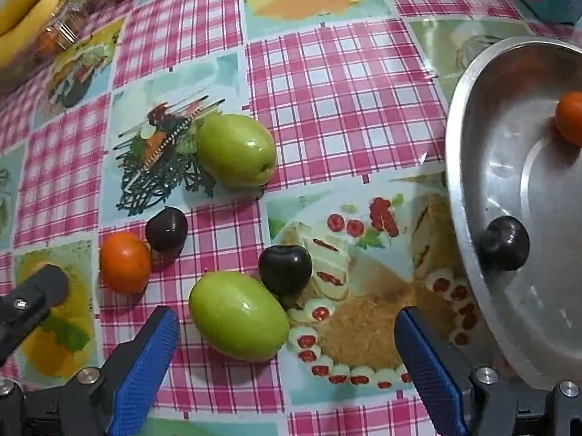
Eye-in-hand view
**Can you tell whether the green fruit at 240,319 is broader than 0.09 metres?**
no

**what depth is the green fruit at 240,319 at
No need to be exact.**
0.14 metres

